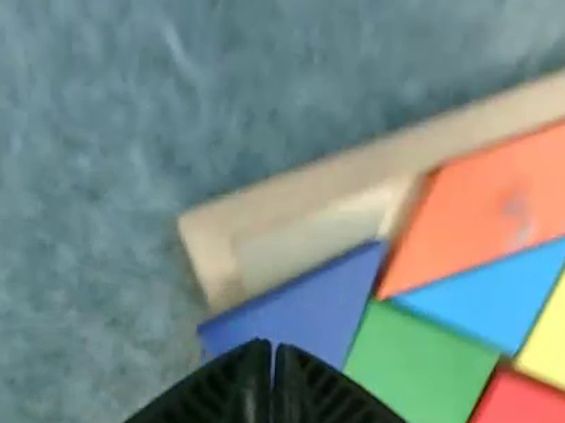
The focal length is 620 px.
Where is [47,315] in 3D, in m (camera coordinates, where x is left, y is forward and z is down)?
(0.057, 0.154, 0.025)

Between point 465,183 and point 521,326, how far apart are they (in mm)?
37

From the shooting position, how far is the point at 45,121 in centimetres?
14.8

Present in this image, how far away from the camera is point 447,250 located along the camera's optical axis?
144mm

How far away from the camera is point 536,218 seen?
5.64 inches

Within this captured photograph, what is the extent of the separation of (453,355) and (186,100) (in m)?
0.087

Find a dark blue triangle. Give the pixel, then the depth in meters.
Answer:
(314, 311), 0.145 meters

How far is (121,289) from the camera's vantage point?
0.154 meters

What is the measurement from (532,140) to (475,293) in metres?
0.037

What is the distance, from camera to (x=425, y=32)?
147 millimetres

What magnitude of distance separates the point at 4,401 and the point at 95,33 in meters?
0.092

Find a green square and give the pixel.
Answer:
[418, 373]

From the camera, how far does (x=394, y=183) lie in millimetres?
148

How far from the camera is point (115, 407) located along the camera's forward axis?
158mm

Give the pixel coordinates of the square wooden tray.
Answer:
(308, 192)

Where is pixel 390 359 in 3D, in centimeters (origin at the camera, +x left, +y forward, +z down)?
(-2.6, 14.7, 3.5)

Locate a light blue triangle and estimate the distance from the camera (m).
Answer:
[490, 296], 0.145 m

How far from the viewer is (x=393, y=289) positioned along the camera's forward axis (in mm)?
145
